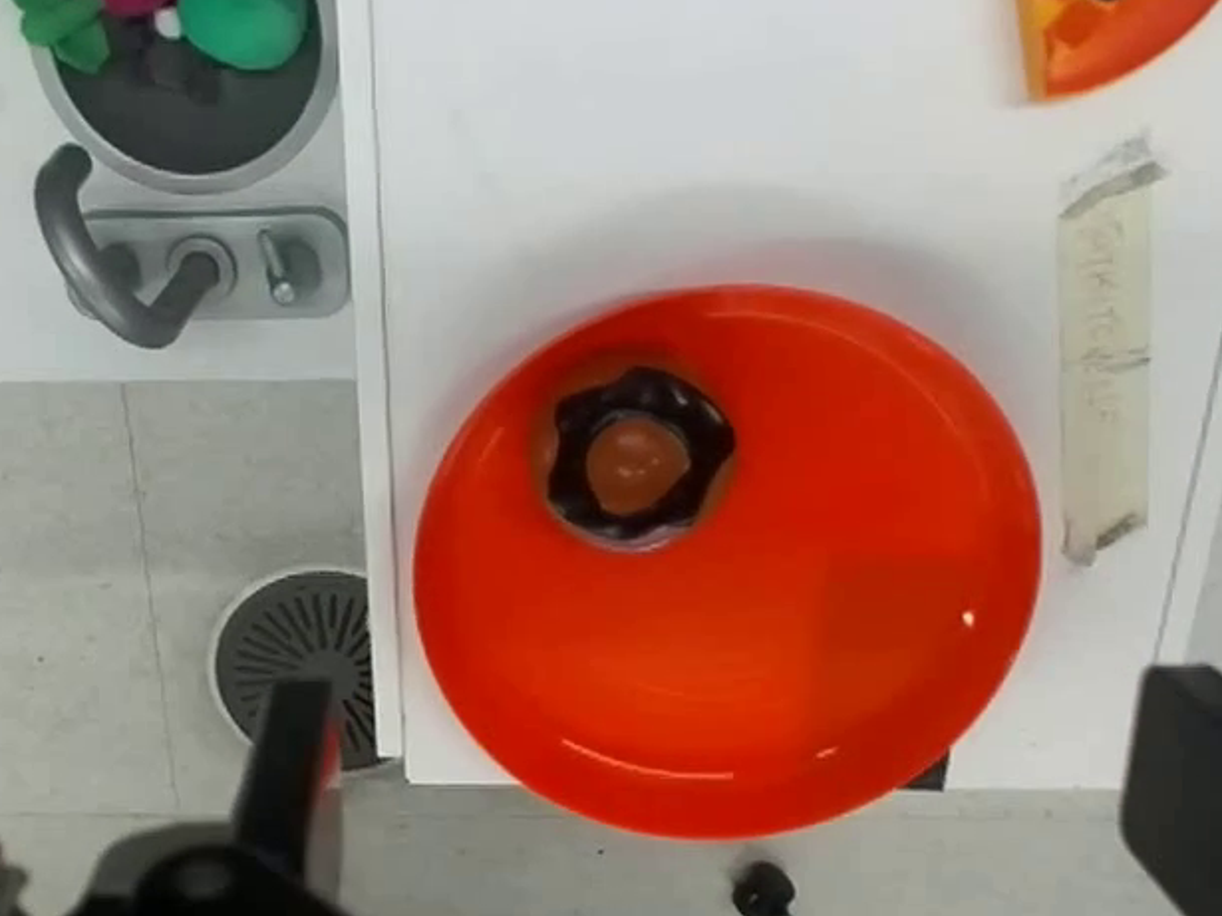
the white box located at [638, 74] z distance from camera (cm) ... 39.5
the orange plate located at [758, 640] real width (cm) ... 18.5
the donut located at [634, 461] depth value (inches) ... 16.5
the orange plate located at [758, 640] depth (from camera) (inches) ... 18.3
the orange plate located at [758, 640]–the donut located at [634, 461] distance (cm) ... 8.3
